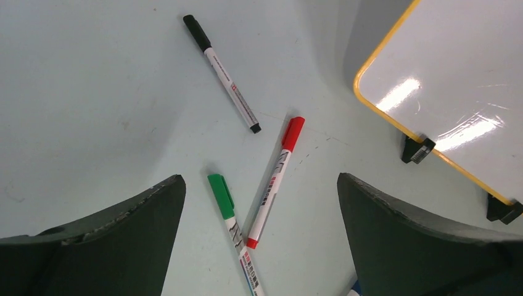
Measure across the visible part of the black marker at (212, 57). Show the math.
Real size ≈ 14.2 cm
Edge pixels: (187, 15), (258, 131)
Size in pixels = √((258 − 187)² + (131 − 15)²) = 136 px
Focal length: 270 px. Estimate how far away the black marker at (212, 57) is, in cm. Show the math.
Distance = focal length × real size ÷ size in pixels = 270 × 14.2 ÷ 136 = 28.2 cm
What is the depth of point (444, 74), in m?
0.280
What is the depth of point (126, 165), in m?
0.225
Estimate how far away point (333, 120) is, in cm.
30.8
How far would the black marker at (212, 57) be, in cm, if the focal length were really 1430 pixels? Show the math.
Distance = focal length × real size ÷ size in pixels = 1430 × 14.2 ÷ 136 = 149.3 cm
